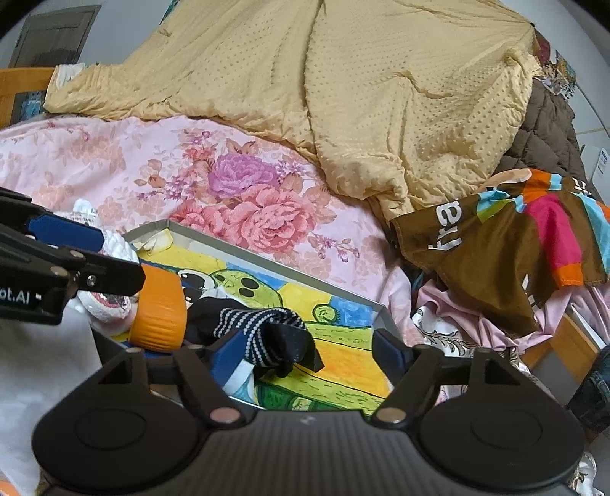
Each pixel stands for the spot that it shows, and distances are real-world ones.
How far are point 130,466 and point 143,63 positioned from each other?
1.007 metres

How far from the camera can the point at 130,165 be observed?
0.400 m

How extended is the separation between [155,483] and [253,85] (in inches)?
29.40

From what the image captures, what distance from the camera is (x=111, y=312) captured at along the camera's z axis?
6.48 inches

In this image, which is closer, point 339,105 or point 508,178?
point 508,178

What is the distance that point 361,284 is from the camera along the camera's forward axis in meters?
0.485

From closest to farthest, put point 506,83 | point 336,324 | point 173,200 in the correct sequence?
point 336,324 → point 173,200 → point 506,83

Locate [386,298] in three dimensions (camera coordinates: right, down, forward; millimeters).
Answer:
(130, 55, 463)

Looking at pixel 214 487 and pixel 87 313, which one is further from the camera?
pixel 87 313

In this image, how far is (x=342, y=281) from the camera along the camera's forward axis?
0.462 meters

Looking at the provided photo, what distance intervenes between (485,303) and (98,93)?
90.3 centimetres

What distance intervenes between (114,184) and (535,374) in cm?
77.6

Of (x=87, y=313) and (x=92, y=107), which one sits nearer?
(x=87, y=313)

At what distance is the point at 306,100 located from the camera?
0.626m

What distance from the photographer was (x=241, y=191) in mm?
496

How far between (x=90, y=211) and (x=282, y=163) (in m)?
0.417

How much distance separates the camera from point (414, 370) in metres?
0.077

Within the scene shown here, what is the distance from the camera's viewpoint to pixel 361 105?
27.14 inches

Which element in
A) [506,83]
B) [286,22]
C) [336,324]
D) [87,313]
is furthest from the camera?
[286,22]

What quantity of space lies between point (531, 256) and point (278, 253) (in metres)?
0.420

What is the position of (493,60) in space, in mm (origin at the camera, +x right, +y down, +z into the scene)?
(600, -664, 583)

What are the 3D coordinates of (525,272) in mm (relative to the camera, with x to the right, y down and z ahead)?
(341, 10, 350)

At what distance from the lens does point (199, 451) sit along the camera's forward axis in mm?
45
